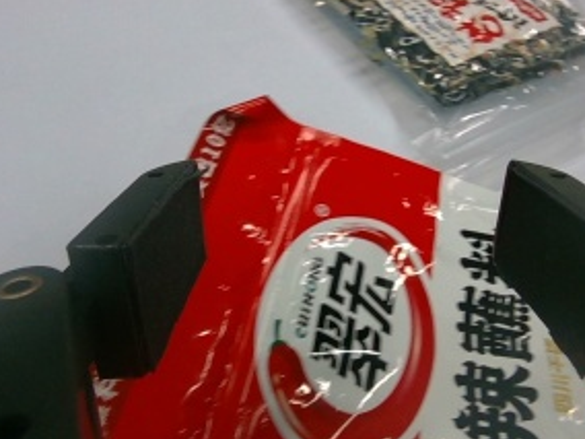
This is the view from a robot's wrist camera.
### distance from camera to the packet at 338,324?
15.4 cm

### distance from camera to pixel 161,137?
21.2 cm

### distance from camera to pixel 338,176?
18.0 cm

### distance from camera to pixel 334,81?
24.1 cm

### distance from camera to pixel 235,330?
14.3 cm

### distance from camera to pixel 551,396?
14.3 cm

